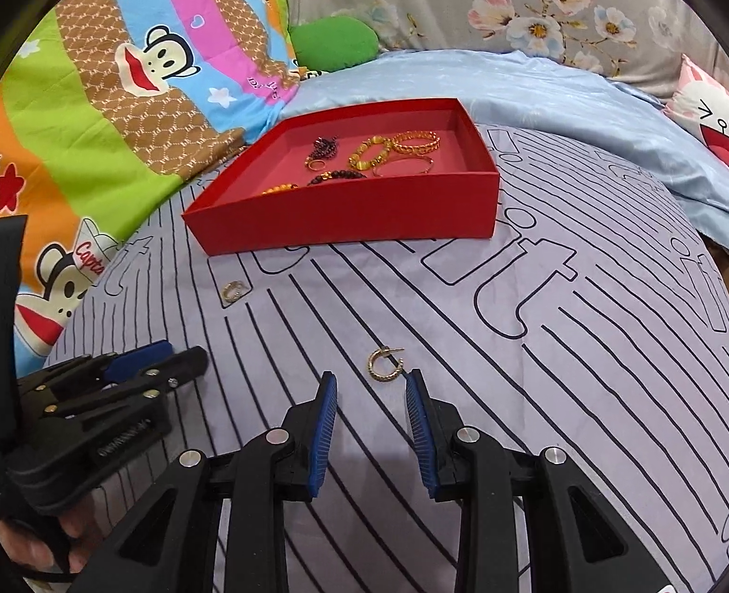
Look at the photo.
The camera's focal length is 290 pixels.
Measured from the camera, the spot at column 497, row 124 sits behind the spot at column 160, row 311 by 13 cm.
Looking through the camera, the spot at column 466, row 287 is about 16 cm away.
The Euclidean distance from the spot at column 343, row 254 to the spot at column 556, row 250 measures 15 cm.
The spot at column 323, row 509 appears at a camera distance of 10 cm.
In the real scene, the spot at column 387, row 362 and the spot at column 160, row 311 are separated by 20 cm, point to point.
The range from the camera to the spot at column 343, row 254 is 20 cm.
